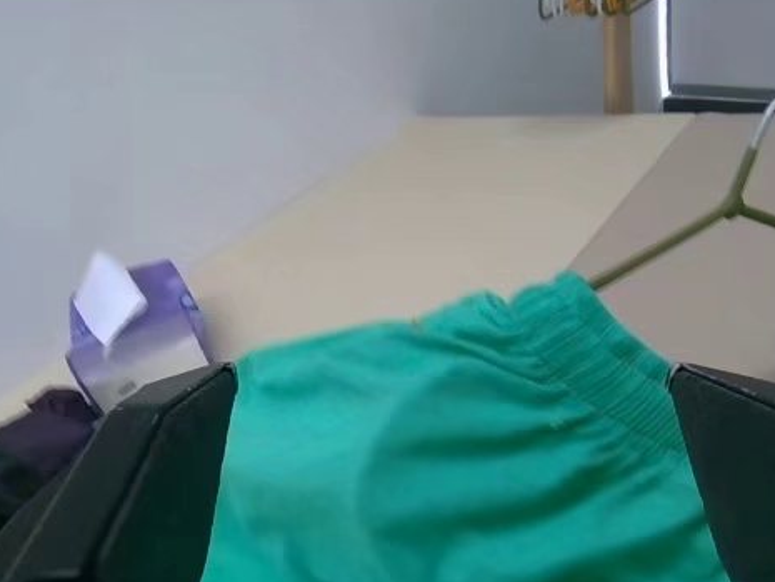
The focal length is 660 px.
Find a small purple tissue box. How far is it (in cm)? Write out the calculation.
Location: (162, 342)
Endpoints: (69, 363), (196, 303)
Apparent size = √((196 - 69)² + (363 - 303)²) = 140 px
Actual size ≈ 10.2 cm
Depth = focal length × actual size / apparent size = 660 × 10.2 / 140 = 48.1 cm
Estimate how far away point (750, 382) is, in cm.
8.8
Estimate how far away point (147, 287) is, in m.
0.52
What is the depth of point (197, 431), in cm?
8.4
